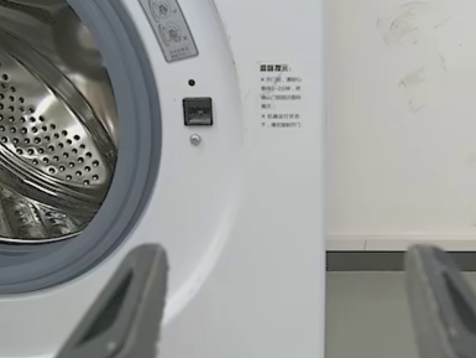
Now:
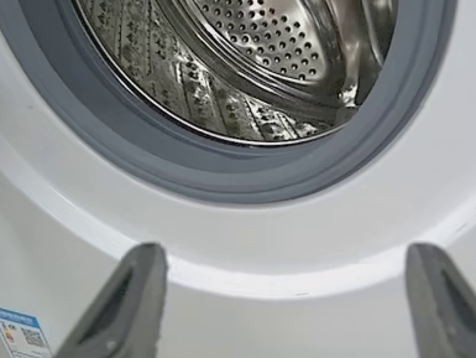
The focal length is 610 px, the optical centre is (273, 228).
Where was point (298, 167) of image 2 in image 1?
[59, 256]
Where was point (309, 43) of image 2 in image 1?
[90, 153]
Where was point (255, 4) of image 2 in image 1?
[37, 120]
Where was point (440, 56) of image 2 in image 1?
[156, 162]
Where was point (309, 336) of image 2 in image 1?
out of view
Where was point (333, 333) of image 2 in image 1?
out of view
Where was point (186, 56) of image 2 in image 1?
out of view
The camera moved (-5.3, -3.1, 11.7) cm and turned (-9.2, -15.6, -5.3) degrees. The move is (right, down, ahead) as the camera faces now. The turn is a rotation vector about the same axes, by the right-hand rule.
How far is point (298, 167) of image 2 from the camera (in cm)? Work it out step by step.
Match in image 1: (59, 256)
Lens distortion: small
Without the rotation = (59, 256) rotated by (9.2, 15.6, 5.3) degrees = (235, 147)
Disparity in x = 235 - 298 = -63 px
Pixels from centre = 235 - 273 = -38 px
Depth = (focal length × move right - pixels from centre × move ahead) / disparity = (610 × (-5.3) - (-38) × 11.7) / (-63) = (-3233 - (-444.6)) / (-63) = -2788.4 / (-63) = 44.3 cm
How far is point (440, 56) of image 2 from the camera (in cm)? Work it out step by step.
Match in image 1: (156, 162)
Lens distortion: small
Without the rotation = (156, 162) rotated by (9.2, 15.6, 5.3) degrees = (334, 58)
Disparity in x = 334 - 440 = -106 px
Pixels from centre = 334 - 273 = 61 px
Depth = (focal length × move right - pixels from centre × move ahead) / disparity = (610 × (-5.3) - 61 × 11.7) / (-106) = (-3233 - 713.7) / (-106) = -3946.7 / (-106) = 37.2 cm
